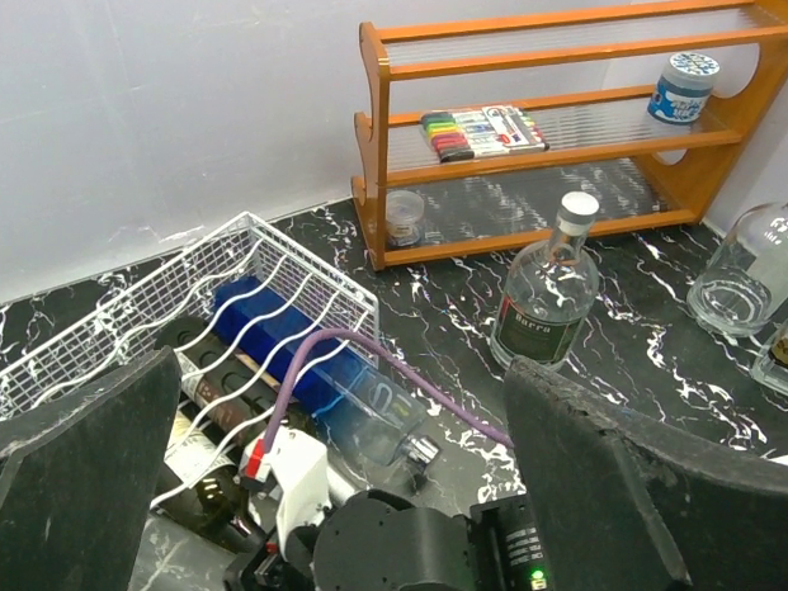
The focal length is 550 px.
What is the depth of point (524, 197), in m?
0.869
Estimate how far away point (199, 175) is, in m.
0.777
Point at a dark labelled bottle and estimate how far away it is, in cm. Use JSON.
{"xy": [208, 507], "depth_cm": 49.5}
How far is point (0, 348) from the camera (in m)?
0.697
